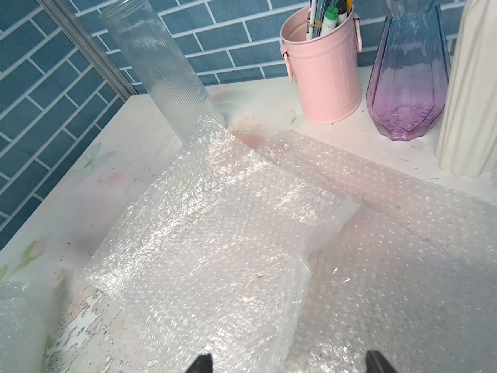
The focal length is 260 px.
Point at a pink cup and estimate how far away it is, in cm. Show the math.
Position in the image: (320, 59)
Opposite edges: (286, 66), (357, 66)
Size in the image = 357 - 286 = 71 px
True size ≈ 9.4 cm
Depth = focal length * true size / size in the image = 260 * 9.4 / 71 = 34.4 cm
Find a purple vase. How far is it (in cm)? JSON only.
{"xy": [407, 87], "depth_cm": 28.0}
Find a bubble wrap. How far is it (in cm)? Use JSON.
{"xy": [199, 261], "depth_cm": 33.4}
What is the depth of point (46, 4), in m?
0.57
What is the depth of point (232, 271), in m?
0.31
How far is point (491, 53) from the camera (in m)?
0.18
